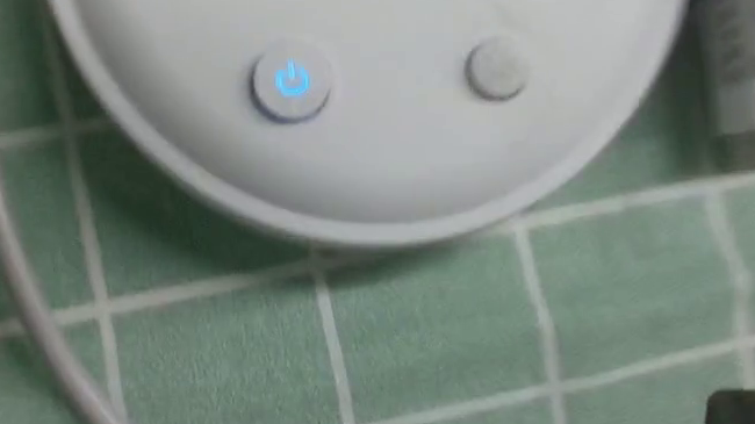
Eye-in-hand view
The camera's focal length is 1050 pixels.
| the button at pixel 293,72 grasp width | 1.5 centimeters. |
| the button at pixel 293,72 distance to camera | 20.6 centimeters. |
